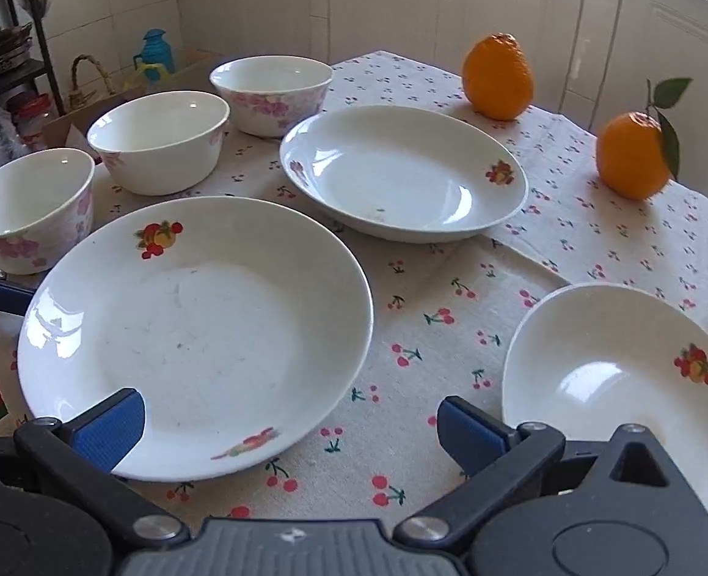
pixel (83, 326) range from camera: 220 mm
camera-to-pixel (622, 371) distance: 239 mm
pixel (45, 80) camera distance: 1288 mm
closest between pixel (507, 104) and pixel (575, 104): Pixel (507, 104)
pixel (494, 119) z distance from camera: 457 mm
